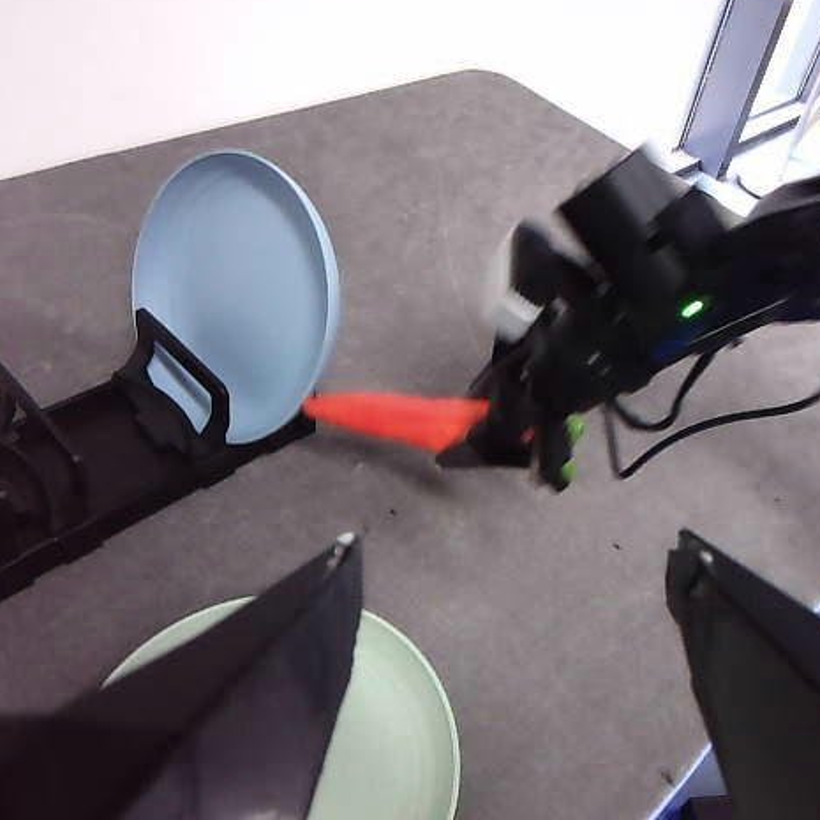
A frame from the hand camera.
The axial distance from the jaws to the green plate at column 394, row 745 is 25.4 centimeters.
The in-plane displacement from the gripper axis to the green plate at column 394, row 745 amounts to 7.2 centimeters to the left and 27.5 centimeters down.
